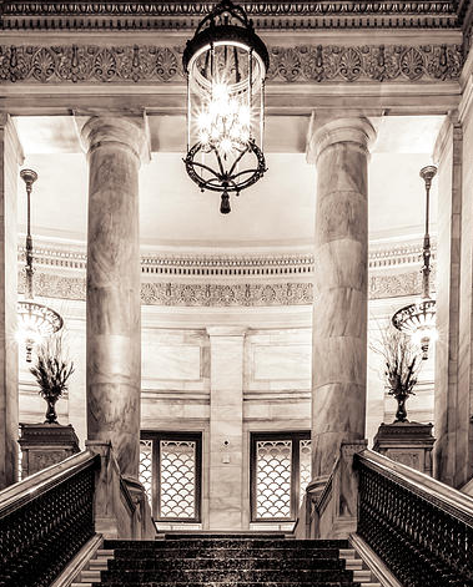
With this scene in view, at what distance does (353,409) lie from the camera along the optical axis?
9.69 m

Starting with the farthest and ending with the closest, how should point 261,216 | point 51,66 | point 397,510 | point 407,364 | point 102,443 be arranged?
point 261,216
point 407,364
point 51,66
point 102,443
point 397,510

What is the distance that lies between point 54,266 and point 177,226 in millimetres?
2073

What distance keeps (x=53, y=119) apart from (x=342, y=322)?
3.63 meters

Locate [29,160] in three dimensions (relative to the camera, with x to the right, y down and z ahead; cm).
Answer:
(-276, -178, 1357)

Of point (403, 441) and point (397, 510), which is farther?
point (403, 441)

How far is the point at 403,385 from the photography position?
11118 mm

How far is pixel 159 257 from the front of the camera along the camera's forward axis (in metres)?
16.4

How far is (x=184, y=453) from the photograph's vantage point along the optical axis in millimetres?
16283

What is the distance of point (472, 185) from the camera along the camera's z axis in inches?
385

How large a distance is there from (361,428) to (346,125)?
3.01 m

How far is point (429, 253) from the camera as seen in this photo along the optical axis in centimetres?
1469

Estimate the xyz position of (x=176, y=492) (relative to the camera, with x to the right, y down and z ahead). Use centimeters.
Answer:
(-94, 314, 1607)

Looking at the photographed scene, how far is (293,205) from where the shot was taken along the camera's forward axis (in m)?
15.0

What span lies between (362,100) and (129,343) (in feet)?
11.1

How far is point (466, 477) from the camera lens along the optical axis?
30.2 feet

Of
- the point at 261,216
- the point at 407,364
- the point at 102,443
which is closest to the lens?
the point at 102,443

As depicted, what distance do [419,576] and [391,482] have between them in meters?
1.13

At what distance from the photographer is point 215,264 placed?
16527 millimetres

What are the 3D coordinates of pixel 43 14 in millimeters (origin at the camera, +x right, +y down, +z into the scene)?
(-1947, -2815, 10251)

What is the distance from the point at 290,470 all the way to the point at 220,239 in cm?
382

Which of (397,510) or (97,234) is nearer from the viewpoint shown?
(397,510)

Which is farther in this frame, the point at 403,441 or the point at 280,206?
the point at 280,206
